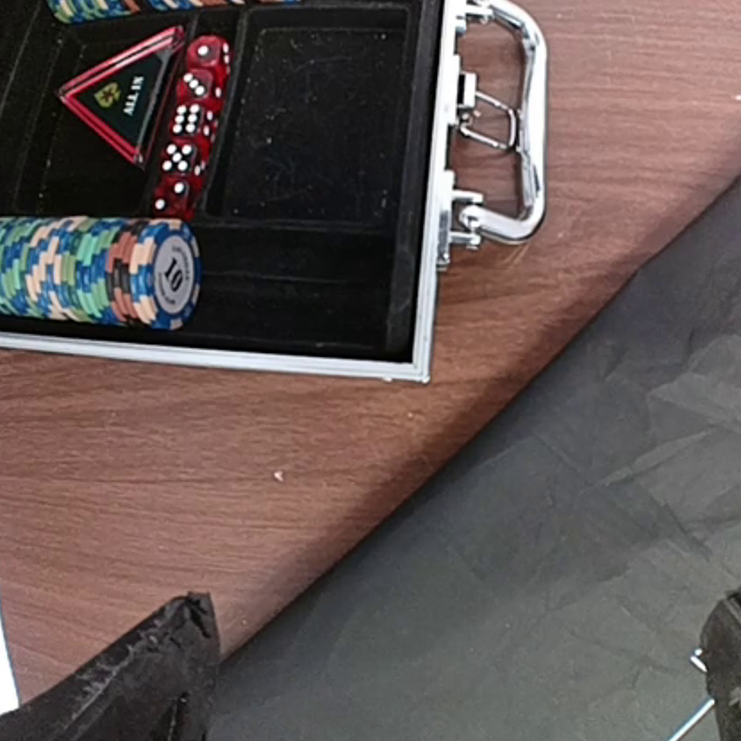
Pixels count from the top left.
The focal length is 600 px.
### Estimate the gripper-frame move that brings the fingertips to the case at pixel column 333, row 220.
left 4.9 centimeters, up 3.2 centimeters and forward 15.5 centimeters

